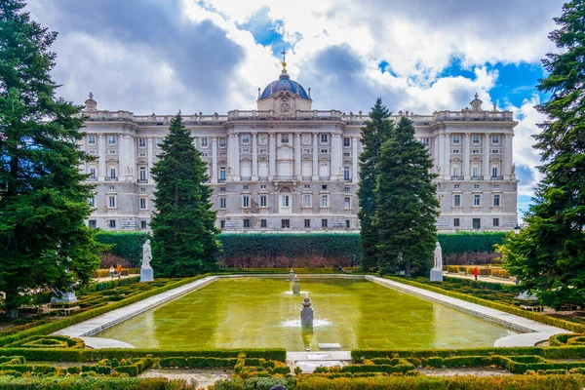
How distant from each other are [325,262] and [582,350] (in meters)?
32.6

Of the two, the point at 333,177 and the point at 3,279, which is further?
the point at 333,177

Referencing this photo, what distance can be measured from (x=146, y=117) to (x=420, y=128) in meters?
41.0

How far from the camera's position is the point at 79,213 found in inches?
562

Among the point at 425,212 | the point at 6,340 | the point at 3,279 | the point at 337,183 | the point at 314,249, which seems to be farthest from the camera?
the point at 337,183

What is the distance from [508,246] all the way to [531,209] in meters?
1.67

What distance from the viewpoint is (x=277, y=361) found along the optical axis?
9.70 metres

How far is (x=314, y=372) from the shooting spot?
28.0 ft

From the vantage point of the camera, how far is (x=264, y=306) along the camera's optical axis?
18688 millimetres

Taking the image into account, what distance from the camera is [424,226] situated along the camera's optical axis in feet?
102

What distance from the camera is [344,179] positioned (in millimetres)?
67188

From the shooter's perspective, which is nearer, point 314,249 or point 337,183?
point 314,249

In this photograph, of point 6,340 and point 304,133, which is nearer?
point 6,340

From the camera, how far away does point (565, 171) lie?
1505 cm

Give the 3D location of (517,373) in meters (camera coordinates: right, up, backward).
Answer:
(4.41, -3.51, -9.12)

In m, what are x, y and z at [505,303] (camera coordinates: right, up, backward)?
(8.08, -4.12, -17.61)

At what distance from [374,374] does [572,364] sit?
4.02 metres

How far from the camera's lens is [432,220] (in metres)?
31.2

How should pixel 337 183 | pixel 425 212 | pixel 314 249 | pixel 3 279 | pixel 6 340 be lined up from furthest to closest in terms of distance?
pixel 337 183 > pixel 314 249 > pixel 425 212 > pixel 3 279 > pixel 6 340

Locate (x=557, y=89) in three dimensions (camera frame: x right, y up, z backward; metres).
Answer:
(9.15, 3.66, -16.05)

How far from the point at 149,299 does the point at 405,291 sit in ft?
42.1

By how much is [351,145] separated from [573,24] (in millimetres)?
53325

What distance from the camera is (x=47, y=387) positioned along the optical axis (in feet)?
25.3
